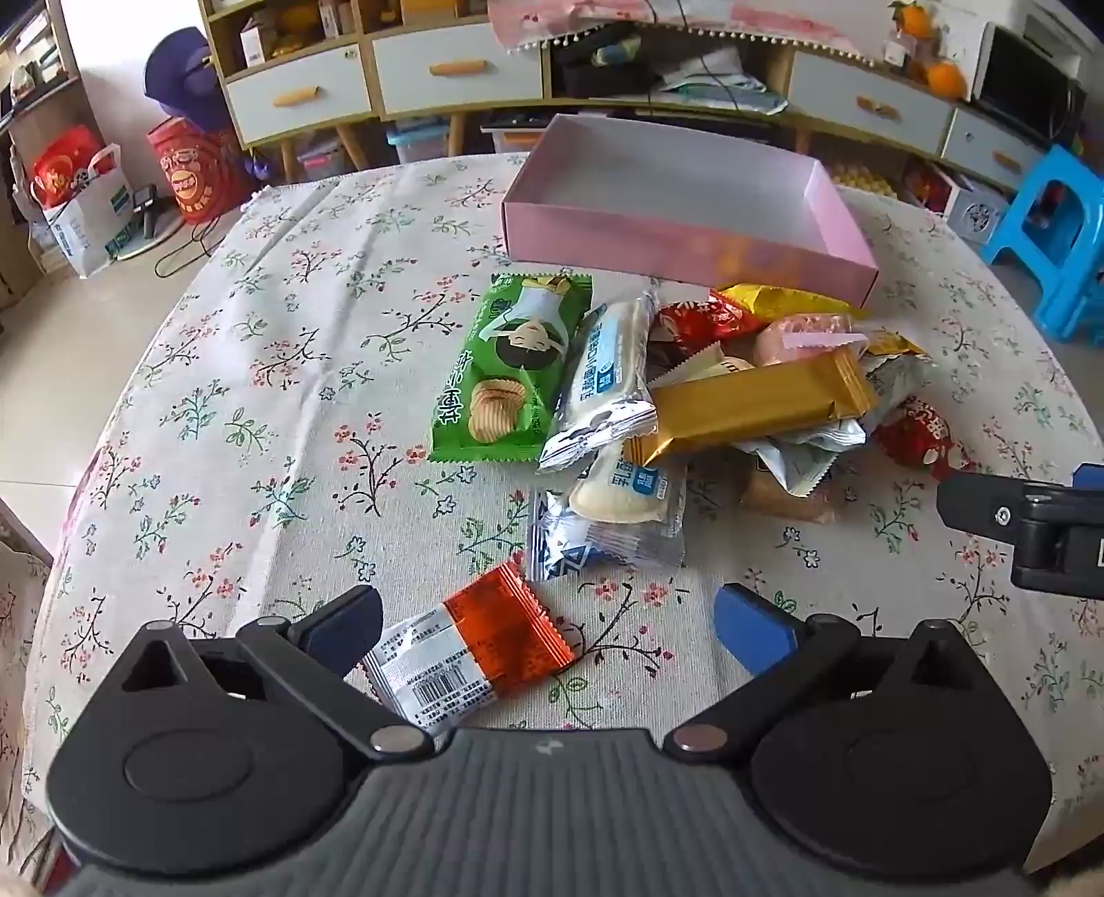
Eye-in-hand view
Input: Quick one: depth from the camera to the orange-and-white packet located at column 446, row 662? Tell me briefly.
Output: Roughly 17.8 centimeters from the viewpoint.
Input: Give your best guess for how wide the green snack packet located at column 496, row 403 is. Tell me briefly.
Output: 4.7 centimeters, roughly.
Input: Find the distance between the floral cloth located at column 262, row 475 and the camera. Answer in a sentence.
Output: That's 24.2 centimeters.
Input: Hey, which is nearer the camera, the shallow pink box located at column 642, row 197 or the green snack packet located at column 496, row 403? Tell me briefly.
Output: The green snack packet.
